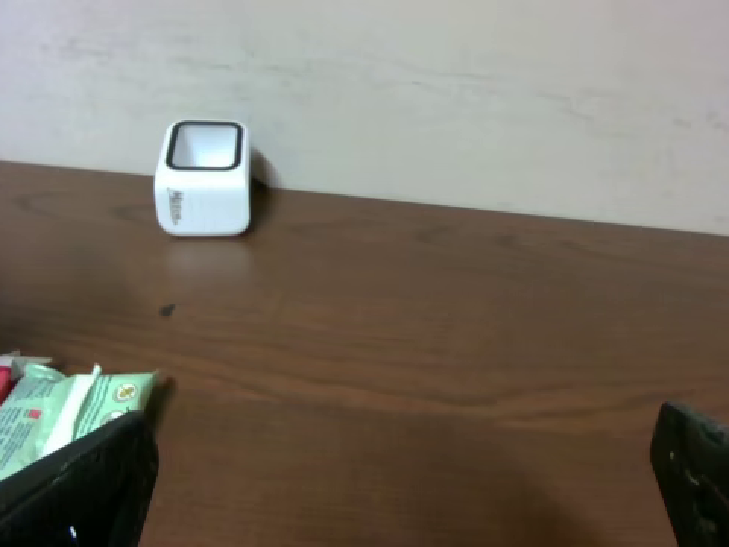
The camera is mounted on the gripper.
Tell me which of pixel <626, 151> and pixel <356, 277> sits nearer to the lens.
pixel <356, 277>
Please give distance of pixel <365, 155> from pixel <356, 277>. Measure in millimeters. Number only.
198
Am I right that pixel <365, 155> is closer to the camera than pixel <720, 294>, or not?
no
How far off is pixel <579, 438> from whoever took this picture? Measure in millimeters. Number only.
306
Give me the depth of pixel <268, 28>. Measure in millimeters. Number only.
534
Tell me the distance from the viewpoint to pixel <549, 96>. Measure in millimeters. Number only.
530
